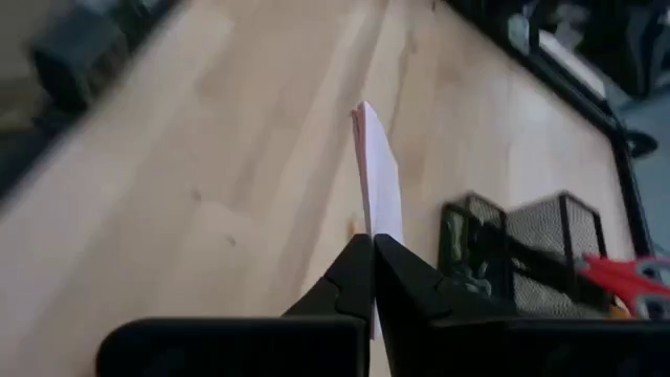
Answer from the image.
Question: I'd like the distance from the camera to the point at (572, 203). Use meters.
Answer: 0.316 metres

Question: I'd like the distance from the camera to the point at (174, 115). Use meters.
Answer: 0.250 metres

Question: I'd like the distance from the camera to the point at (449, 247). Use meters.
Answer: 0.336 metres

